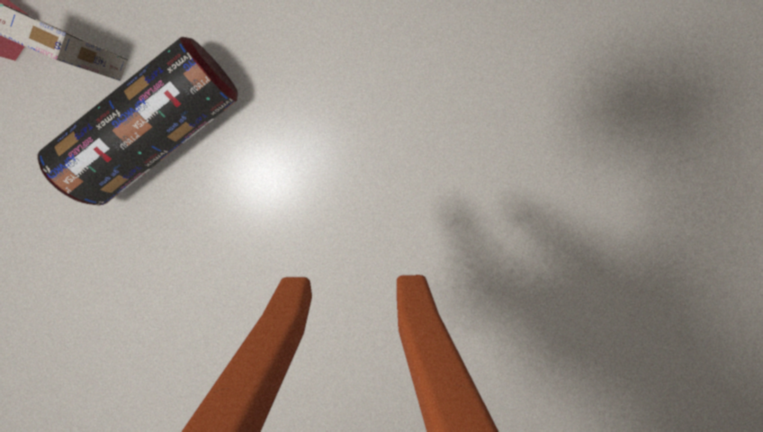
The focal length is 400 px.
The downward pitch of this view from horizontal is 81 deg.
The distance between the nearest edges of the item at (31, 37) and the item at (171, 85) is 0.7 inches.
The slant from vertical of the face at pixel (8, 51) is 0 deg.
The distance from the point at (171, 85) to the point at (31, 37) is 3.1 inches.
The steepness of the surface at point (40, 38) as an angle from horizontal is 0 deg.
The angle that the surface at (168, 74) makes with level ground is 9 deg.
